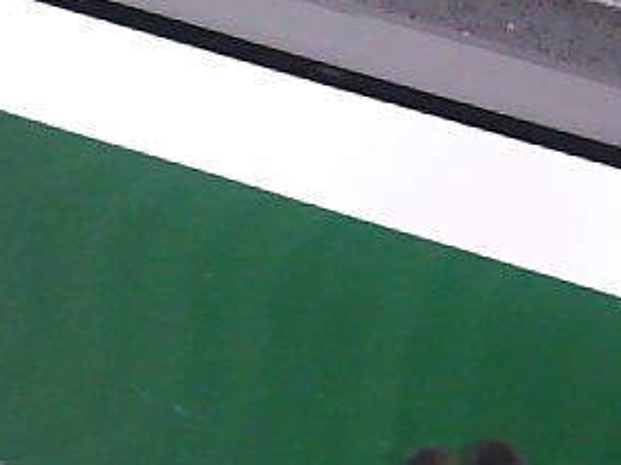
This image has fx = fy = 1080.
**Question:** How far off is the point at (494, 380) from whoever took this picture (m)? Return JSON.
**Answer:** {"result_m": 0.36}

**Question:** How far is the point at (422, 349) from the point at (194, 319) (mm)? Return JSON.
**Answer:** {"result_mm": 77}

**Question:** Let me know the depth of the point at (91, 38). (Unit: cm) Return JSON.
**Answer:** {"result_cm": 62}

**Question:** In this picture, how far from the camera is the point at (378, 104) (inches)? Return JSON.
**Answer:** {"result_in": 23}

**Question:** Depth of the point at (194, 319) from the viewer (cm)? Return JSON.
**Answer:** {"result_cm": 37}

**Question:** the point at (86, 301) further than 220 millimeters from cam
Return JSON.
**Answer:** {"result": true}

